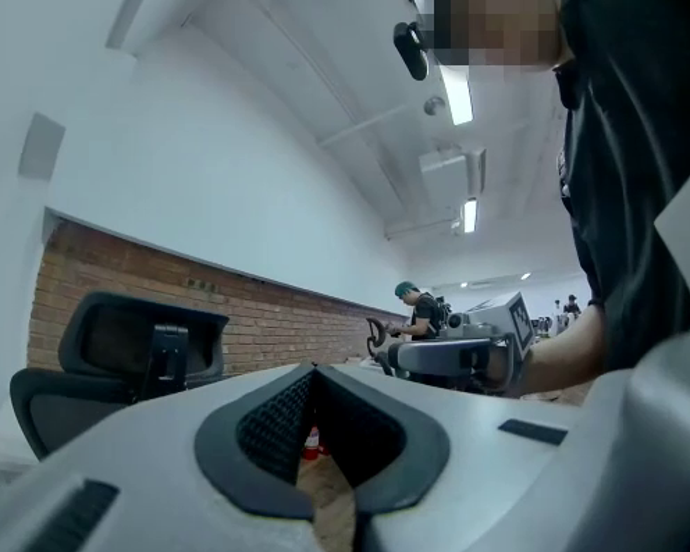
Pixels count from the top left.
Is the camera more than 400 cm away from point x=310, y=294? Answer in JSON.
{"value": false}
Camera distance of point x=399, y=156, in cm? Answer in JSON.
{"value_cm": 257}
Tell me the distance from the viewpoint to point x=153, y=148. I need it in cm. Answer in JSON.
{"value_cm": 67}
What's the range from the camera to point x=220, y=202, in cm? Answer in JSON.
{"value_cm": 105}
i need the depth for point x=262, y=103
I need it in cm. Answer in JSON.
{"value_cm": 136}
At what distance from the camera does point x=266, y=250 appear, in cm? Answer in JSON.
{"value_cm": 136}
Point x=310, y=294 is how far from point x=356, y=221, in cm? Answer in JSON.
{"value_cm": 132}
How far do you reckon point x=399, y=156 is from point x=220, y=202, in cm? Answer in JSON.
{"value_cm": 243}
